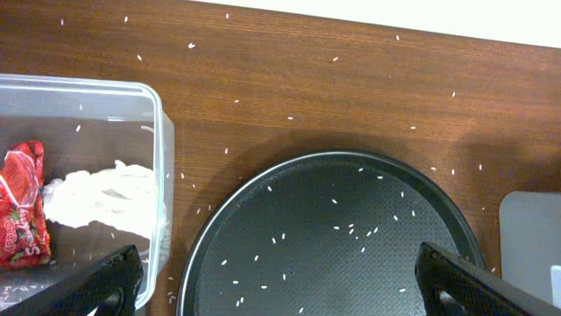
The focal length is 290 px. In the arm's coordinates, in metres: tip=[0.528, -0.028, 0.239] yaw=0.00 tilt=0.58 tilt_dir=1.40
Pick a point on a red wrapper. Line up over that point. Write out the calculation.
Red wrapper: at (24, 235)
Where the gripper would land: (256, 210)
Offset right in the picture ≈ -0.239 m
Offset up in the picture ≈ -0.027 m
Picture right, in the arm's axes = (cos(yaw), sin(yaw)) = (cos(0.00), sin(0.00)) = (1.000, 0.000)
Picture up, in the arm's axes = (-sin(yaw), cos(yaw)) = (0.000, 1.000)
Move = offset right × picture right + offset up × picture up = -0.239 × (1.000, 0.000) + (-0.027) × (0.000, 1.000) = (-0.239, -0.027) m
Goal = tip + move = (0.528, -0.028) + (-0.239, -0.027) = (0.289, -0.055) m
Length of the move = √((-0.239)² + (-0.027)²) = 0.241 m
Already lined up (within 0.02 m)? 0.241 ≥ 0.02, so no
